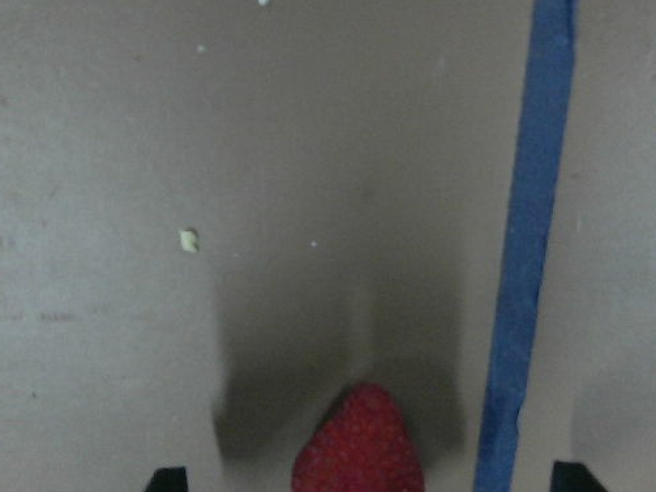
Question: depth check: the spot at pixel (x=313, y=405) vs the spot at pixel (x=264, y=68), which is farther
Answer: spot at pixel (x=313, y=405)

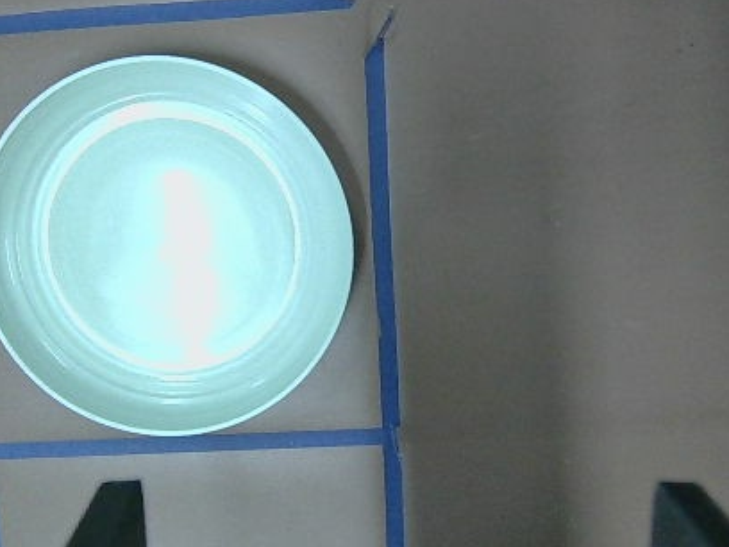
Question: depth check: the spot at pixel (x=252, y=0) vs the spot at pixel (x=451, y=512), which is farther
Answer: spot at pixel (x=451, y=512)

